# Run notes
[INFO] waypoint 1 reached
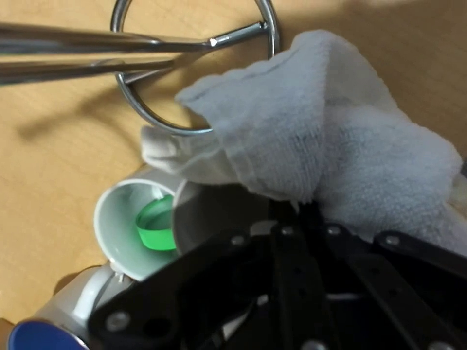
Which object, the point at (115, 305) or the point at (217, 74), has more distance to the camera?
the point at (217, 74)

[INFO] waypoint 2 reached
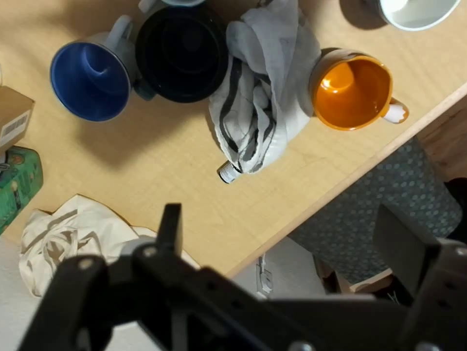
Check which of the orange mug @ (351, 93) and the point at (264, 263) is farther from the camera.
the point at (264, 263)

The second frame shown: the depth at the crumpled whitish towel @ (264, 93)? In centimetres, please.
42.7cm

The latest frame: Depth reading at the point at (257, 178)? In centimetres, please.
57.9cm

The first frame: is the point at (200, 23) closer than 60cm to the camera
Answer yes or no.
yes

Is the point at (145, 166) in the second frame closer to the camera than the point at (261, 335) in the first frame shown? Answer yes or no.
no

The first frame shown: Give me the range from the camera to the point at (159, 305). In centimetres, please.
9.0cm

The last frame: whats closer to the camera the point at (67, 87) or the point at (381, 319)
the point at (381, 319)

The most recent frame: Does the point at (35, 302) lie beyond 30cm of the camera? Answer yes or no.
yes

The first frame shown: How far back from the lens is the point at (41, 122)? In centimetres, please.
32.7cm

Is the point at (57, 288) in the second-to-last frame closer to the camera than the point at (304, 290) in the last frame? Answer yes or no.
yes

